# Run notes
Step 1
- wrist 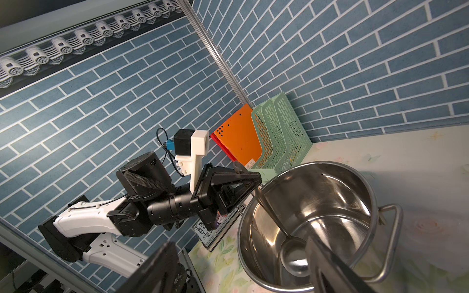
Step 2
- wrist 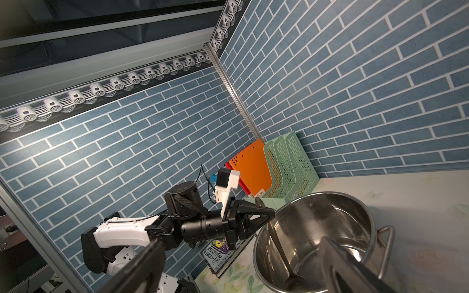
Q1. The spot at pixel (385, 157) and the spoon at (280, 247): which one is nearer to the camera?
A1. The spoon at (280, 247)

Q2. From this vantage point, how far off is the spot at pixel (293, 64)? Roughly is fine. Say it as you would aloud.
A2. Sixty-nine centimetres

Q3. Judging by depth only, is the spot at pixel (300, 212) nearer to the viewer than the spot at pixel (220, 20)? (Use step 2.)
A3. Yes

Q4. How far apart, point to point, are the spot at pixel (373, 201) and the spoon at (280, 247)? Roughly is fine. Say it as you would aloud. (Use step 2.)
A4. Thirty-seven centimetres

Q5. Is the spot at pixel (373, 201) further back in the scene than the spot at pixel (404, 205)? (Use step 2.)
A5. Yes

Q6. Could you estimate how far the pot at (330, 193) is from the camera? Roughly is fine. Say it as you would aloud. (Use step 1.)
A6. Forty centimetres

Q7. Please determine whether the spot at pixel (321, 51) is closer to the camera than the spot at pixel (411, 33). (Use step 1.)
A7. No

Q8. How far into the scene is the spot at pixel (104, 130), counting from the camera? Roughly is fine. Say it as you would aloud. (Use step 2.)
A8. Seventy-one centimetres

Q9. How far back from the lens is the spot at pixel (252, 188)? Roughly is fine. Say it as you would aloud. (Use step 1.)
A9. Twenty-nine centimetres

